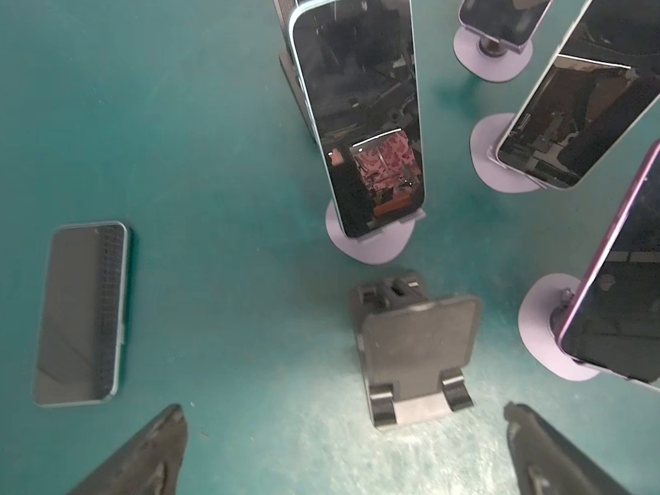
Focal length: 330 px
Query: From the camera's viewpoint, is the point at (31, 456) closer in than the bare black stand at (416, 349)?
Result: no
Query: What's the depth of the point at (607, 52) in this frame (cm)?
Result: 20.4 cm
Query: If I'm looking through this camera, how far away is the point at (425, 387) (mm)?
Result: 228 mm
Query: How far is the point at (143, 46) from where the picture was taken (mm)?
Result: 373 mm
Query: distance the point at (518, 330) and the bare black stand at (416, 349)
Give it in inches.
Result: 5.9 in
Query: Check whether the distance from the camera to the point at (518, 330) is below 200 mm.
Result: no
